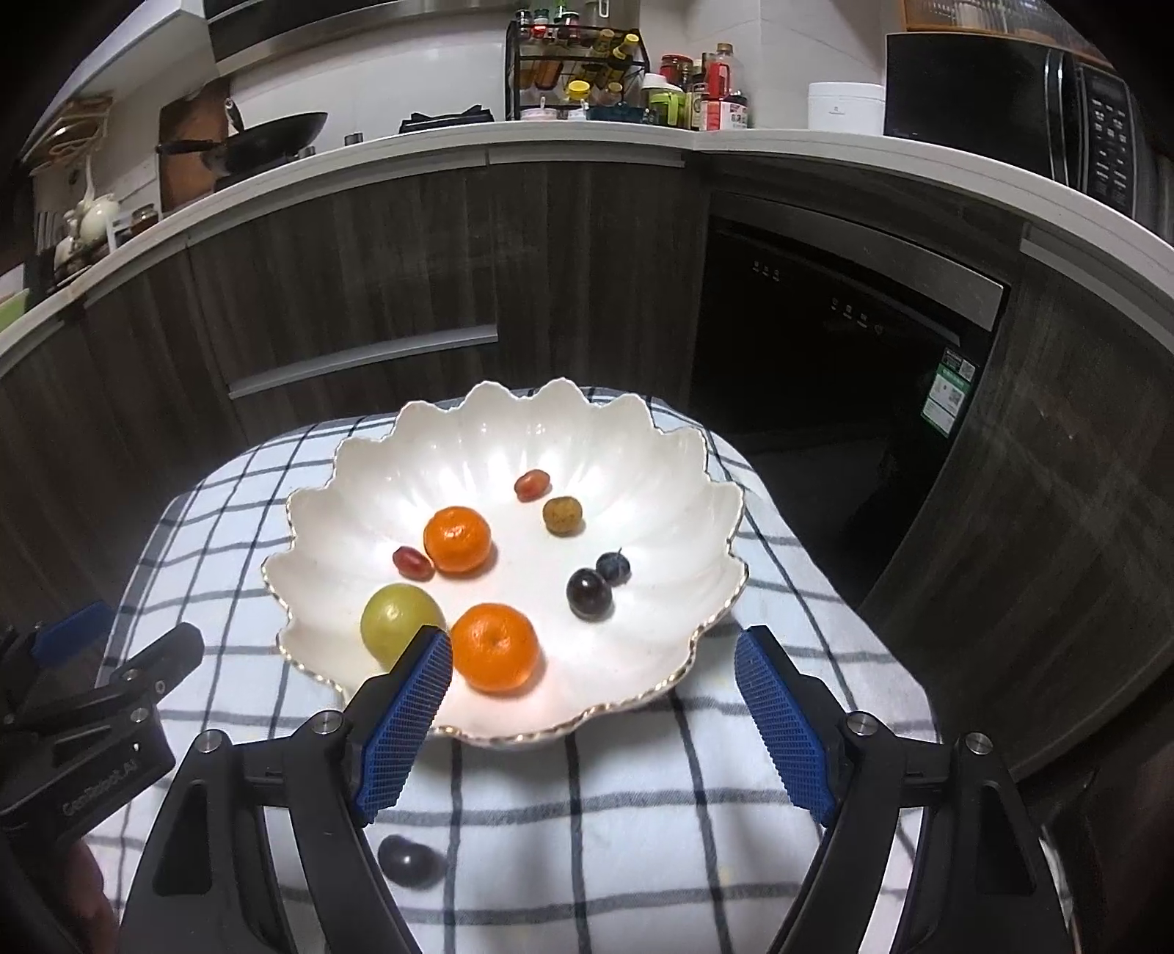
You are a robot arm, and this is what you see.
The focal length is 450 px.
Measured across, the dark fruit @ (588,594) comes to 3 cm.
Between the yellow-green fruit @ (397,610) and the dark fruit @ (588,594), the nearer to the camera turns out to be the yellow-green fruit.
